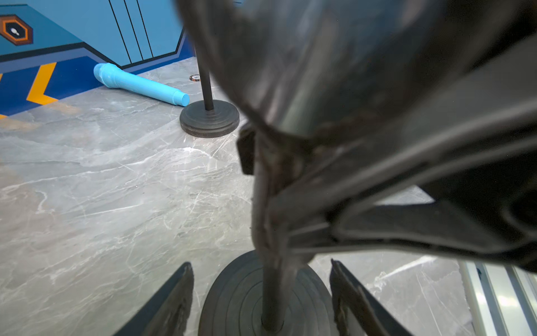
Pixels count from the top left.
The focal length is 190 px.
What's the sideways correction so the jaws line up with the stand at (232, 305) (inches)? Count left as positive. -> +1.0
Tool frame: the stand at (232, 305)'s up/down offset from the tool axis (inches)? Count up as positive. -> -3.3
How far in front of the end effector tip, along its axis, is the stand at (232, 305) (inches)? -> 1.1
